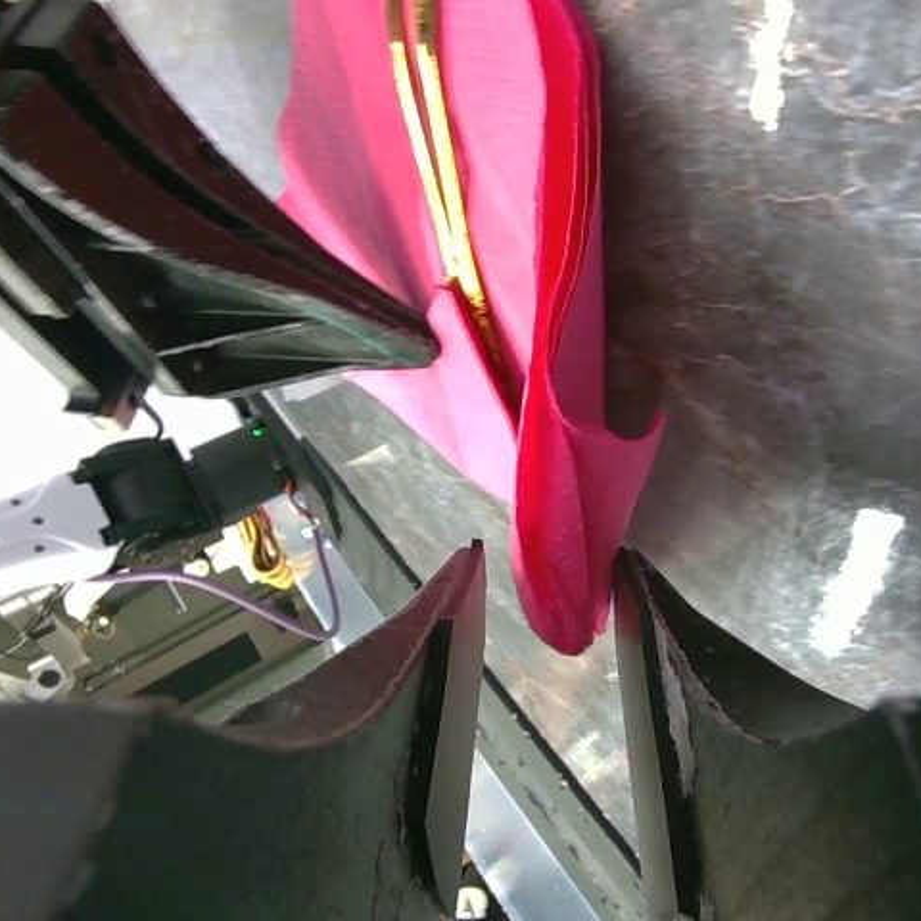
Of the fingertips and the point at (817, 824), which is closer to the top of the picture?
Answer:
The fingertips
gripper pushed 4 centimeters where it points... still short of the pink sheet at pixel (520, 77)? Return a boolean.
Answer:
True
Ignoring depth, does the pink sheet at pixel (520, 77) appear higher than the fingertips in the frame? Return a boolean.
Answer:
True
